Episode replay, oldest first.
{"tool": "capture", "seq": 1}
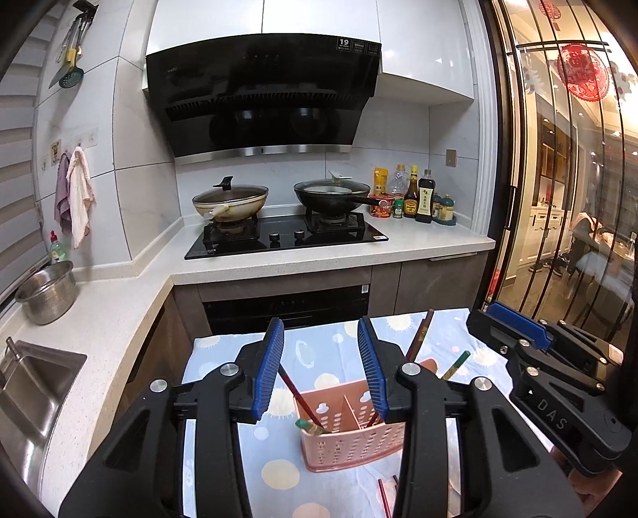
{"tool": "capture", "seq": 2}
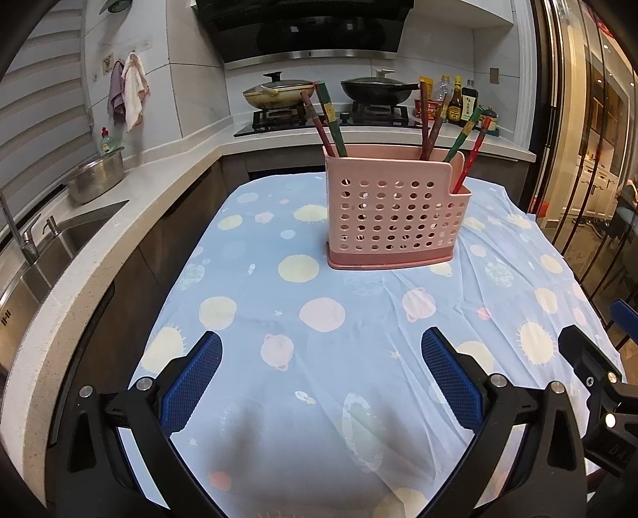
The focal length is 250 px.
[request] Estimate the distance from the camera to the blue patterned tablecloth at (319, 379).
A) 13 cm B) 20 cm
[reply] B
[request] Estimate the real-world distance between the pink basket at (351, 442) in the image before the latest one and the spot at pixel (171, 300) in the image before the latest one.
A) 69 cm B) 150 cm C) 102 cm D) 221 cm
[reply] A
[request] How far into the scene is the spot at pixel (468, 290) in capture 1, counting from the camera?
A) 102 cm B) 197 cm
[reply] A
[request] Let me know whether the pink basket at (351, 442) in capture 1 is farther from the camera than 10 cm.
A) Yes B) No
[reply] A
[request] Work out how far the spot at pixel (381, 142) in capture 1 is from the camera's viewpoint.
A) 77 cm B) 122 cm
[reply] B
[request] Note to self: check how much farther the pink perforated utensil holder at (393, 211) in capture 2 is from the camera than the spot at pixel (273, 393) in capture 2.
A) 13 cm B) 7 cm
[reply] B
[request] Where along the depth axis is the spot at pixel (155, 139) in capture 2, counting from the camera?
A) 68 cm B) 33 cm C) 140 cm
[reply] A
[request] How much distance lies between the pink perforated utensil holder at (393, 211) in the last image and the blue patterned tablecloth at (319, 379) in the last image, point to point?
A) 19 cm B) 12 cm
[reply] A
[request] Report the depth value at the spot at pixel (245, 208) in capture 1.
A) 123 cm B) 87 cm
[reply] B
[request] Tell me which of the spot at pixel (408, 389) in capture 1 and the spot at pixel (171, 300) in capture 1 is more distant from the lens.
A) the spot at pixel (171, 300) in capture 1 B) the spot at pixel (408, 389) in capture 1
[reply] A
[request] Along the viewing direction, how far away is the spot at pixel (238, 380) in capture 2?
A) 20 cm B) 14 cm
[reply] A
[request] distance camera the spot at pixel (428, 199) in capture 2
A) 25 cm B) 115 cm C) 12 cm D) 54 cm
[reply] A
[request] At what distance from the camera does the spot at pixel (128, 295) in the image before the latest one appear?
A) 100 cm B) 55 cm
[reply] B
